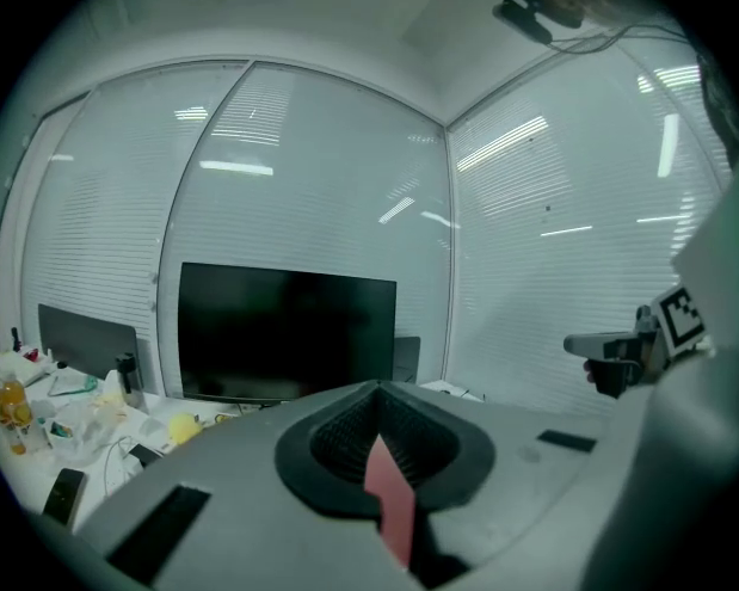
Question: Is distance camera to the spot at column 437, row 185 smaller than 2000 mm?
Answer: Yes.

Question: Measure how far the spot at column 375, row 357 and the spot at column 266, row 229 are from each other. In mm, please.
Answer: Roughly 563 mm.

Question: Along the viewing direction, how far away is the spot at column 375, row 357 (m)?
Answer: Roughly 0.529 m.

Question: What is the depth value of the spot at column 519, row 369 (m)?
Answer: Roughly 0.547 m.

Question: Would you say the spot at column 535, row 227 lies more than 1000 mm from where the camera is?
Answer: No.

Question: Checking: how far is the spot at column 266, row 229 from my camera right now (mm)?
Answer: Roughly 562 mm.

